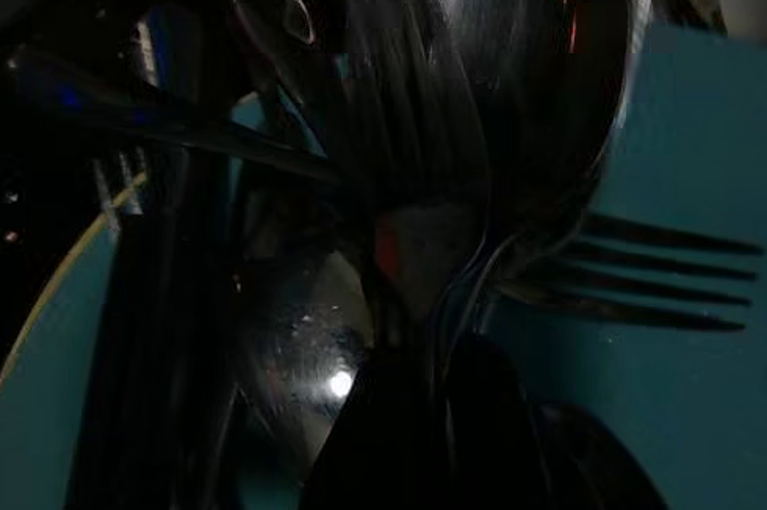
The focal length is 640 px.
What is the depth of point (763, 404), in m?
0.115
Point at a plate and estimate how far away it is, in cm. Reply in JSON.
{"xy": [745, 144], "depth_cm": 12.4}
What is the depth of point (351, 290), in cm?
11.7
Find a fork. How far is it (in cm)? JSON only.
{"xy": [561, 282], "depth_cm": 12.4}
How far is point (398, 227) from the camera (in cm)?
11.4
